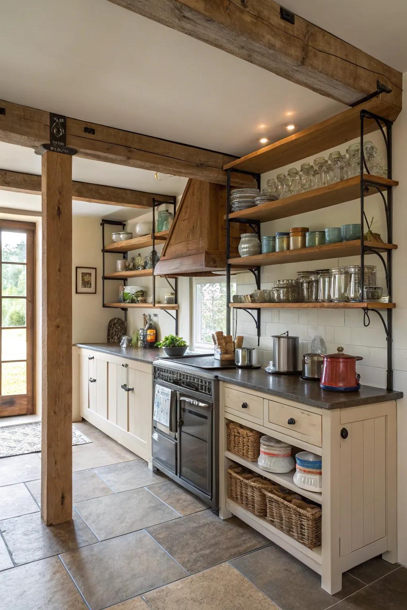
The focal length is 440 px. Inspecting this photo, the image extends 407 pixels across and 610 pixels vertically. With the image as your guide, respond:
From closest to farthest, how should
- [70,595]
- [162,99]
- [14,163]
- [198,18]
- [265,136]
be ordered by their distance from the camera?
[198,18] < [70,595] < [162,99] < [265,136] < [14,163]

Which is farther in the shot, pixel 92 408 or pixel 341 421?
pixel 92 408

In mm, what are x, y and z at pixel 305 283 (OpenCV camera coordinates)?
(675, -141, 2930)

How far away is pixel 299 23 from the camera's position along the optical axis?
1926mm

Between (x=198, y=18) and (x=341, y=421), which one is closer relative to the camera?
(x=198, y=18)

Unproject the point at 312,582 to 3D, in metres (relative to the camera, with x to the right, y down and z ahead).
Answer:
(0.55, 1.42, 2.25)

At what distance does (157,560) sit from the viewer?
2.45 m

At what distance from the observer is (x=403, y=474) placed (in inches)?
95.0

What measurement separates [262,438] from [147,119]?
2180mm

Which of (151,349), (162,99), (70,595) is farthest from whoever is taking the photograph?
(151,349)

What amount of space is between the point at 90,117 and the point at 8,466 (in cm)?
304

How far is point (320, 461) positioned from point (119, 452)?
8.34 ft

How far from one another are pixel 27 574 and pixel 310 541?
1.50 metres

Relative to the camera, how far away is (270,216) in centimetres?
336

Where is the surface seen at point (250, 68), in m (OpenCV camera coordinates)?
(0.24, -1.22, 2.28)

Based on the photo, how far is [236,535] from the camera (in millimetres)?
2721

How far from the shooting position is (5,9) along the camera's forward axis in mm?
1843

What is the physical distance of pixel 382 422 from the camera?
2389mm

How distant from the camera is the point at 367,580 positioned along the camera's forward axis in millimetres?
2260

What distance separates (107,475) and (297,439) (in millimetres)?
1985

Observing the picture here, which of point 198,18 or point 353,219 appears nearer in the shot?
point 198,18

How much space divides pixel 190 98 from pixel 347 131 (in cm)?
98

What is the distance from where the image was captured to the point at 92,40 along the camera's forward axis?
2.06 m
